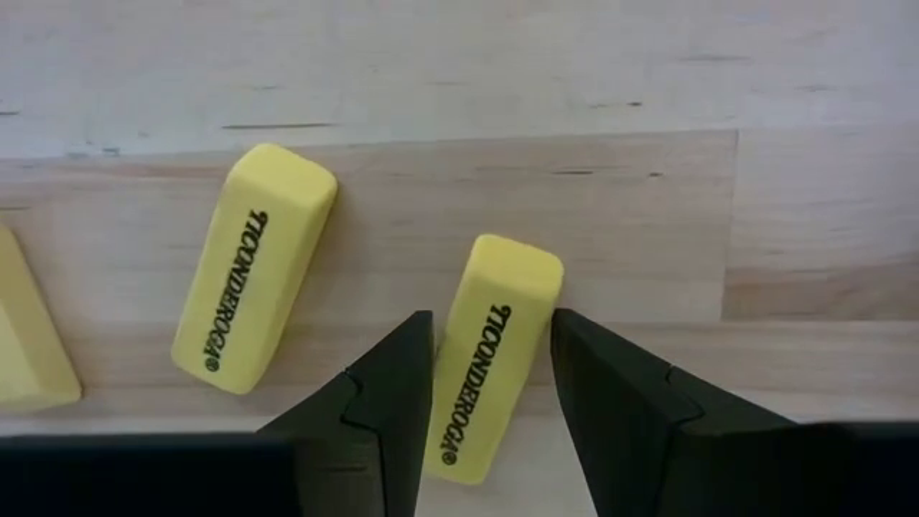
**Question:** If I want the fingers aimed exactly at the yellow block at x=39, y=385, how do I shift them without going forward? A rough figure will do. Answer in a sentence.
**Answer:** That's 0.12 metres to the left and 0.02 metres down.

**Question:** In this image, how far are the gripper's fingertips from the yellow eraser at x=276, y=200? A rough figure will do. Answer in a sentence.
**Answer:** That's about 0.06 metres.

